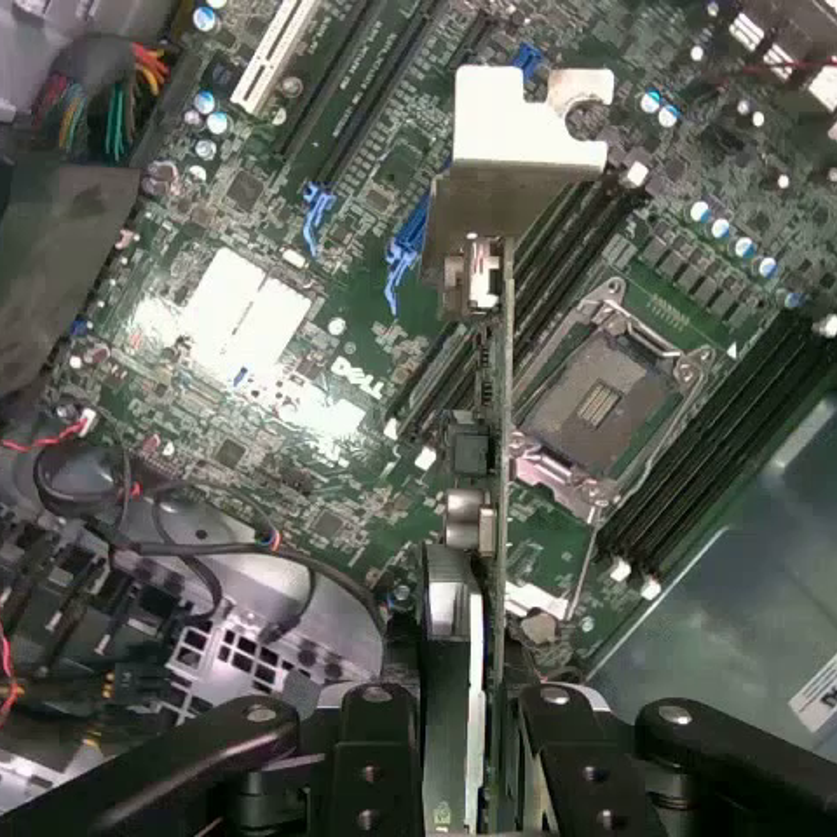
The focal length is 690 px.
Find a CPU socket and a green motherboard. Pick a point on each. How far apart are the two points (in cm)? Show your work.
CPU socket: at (588, 410), depth ~ 34.2 cm
Green motherboard: at (232, 314), depth ~ 33.4 cm
Difference in the image plane ~ 18.1 cm
Depth difference = 34.2 - 33.4 = 0.8 cm
Distance = sqrt(difference in the image plane**2 + depth difference**2) = sqrt(18.1**2 + 0.8**2) = 18.1 cm
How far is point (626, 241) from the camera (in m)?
0.338
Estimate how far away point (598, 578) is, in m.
0.350
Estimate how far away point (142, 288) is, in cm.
33.0
